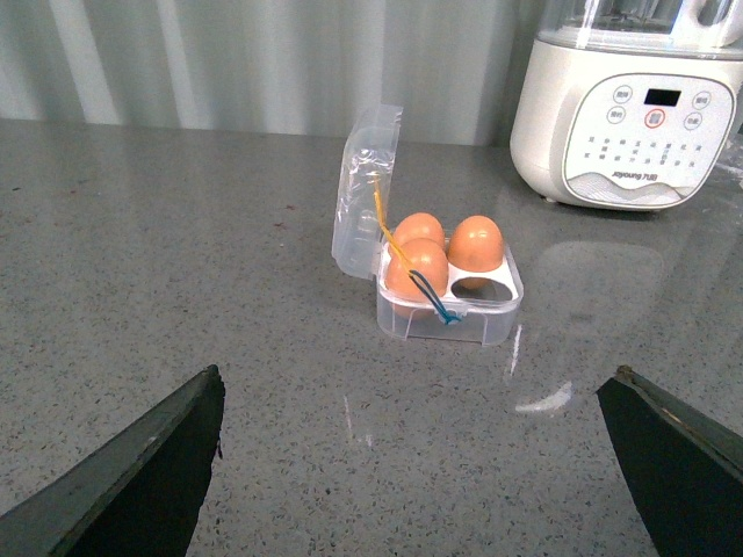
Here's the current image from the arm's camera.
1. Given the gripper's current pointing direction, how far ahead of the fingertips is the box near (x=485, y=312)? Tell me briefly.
That'd be 7.0 inches.
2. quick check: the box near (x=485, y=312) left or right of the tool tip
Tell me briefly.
That's right.
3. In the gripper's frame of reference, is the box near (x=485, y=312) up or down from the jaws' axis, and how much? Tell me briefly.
It's 3.9 inches down.
